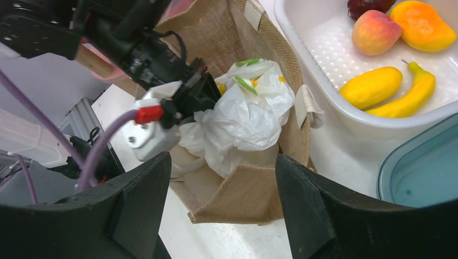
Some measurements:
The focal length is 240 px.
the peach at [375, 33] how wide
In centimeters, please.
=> 8.1
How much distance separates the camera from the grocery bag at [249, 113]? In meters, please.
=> 0.282
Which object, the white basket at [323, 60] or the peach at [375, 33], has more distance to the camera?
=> white basket
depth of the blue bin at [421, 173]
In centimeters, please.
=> 38.2
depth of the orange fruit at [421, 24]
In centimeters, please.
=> 41.3
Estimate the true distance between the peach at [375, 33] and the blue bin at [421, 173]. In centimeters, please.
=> 25.5
